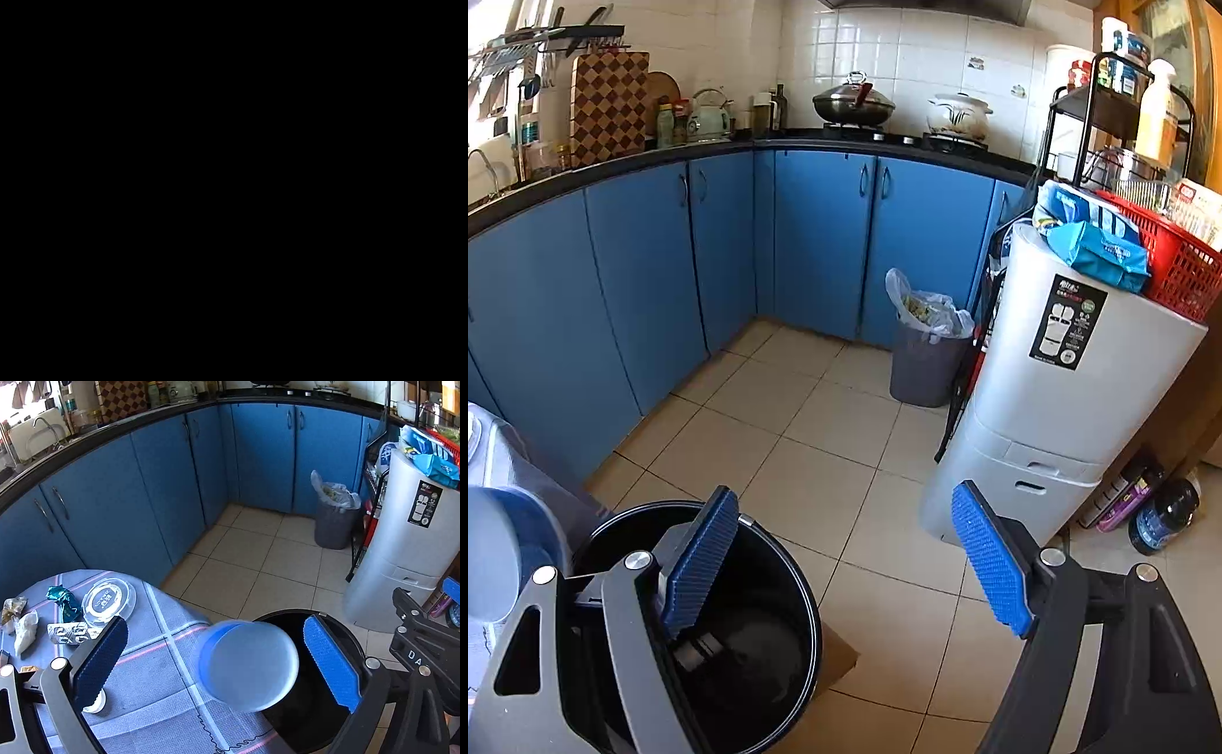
At what distance from the camera does the blue bowl at (247, 666) appear? Reply in plain English. Judging by eye, the blue bowl at (247, 666) is 14.5 centimeters from the camera.
Determine whether the tabletop at (153, 717) is positioned farther from the camera than point (289, 483). Answer yes or no. No
What depth does the camera see point (325, 389) at? Reply in plain English. The photo places point (325, 389) at a depth of 89.4 centimeters.
depth from camera for point (225, 455)
Reply in plain English. From where the picture was taken, point (225, 455) is about 127.4 centimeters away.
Does point (101, 639) appear closer to the camera than point (265, 414) in this picture? Answer yes or no. Yes
Which is at less depth: point (220, 500) or point (37, 595)? Reply in plain English. When point (220, 500) and point (37, 595) are compared by distance to the camera, the closer is point (37, 595).
What is the distance between the blue bowl at (247, 666) and the tabletop at (153, 717), measured point to point? Reply in plain English. As the crow flies, the blue bowl at (247, 666) to the tabletop at (153, 717) is 12.4 centimeters.
I'm wondering how far point (101, 639) is from point (220, 500). Reply in plain English. The real-world distance between point (220, 500) and point (101, 639) is approximately 139.2 centimeters.
